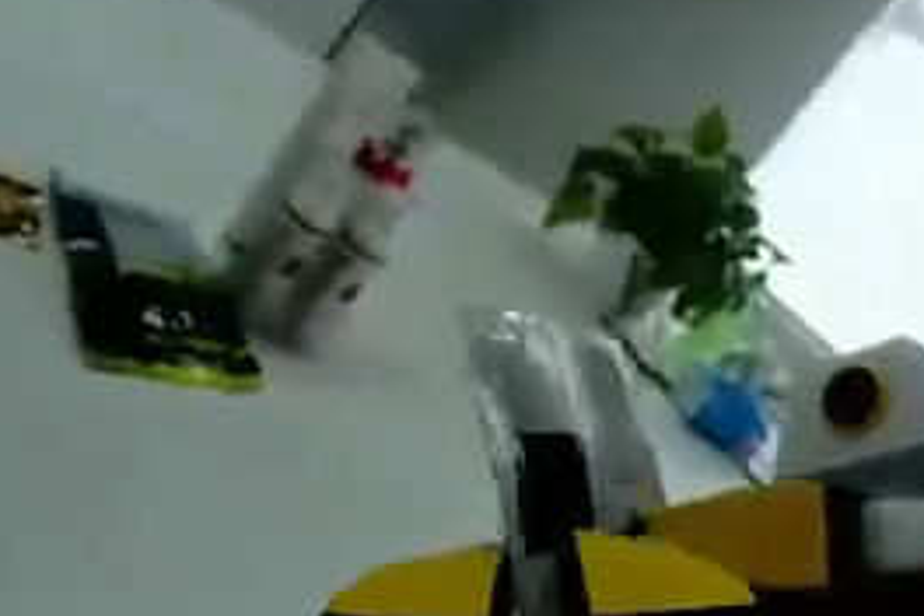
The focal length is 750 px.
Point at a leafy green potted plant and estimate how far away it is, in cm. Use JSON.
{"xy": [670, 197], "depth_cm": 116.0}
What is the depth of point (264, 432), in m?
0.362
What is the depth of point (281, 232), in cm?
42.0
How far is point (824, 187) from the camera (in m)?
2.545
